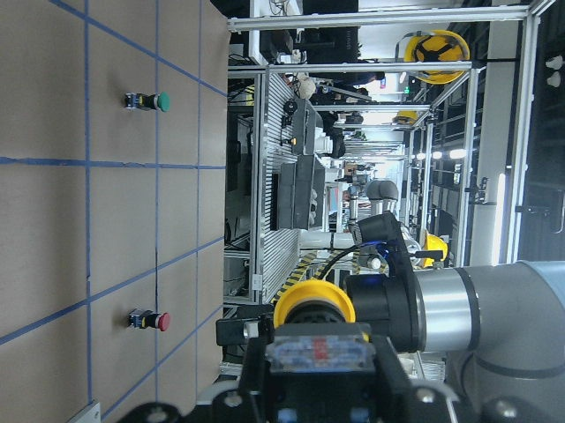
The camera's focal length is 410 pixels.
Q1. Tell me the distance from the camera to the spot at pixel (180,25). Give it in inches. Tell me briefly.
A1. Roughly 39.8 in from the viewpoint.

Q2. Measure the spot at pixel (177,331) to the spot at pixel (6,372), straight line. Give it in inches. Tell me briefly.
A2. 21.7 in or so.

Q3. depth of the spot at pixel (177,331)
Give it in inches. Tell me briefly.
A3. Somewhere near 42.9 in.

